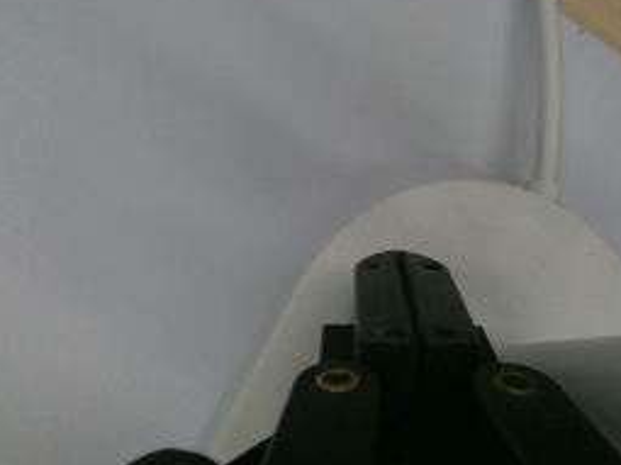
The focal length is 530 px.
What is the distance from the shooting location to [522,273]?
5.15 inches

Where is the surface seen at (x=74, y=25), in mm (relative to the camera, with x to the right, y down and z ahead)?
(-65, -57, 153)

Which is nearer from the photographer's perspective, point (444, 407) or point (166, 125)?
point (444, 407)

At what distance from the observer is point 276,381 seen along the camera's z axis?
0.112 m

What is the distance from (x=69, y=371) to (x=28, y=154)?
0.057 metres

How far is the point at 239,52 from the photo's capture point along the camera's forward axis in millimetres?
161

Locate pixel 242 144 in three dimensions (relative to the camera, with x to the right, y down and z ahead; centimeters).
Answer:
(-1.9, -2.5, 15.4)

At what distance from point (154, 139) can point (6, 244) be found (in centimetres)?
4.6

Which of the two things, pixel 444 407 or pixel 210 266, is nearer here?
pixel 444 407

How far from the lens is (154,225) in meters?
0.144

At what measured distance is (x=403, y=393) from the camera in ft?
0.243

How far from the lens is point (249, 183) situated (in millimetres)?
152

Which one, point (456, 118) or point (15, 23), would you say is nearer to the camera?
point (15, 23)

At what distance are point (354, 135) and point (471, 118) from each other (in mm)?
41

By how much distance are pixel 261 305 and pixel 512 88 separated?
0.112 meters

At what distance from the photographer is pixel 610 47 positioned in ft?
0.596

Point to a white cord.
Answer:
(549,74)

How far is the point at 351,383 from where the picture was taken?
0.068m
